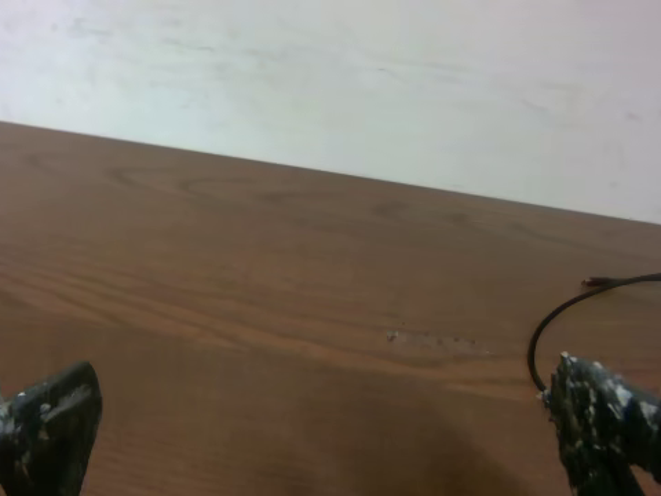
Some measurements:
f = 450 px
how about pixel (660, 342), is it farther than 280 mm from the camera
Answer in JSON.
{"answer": true}
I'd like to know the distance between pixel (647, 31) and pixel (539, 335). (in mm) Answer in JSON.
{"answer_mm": 369}
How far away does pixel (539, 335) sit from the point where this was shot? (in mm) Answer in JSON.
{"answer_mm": 373}
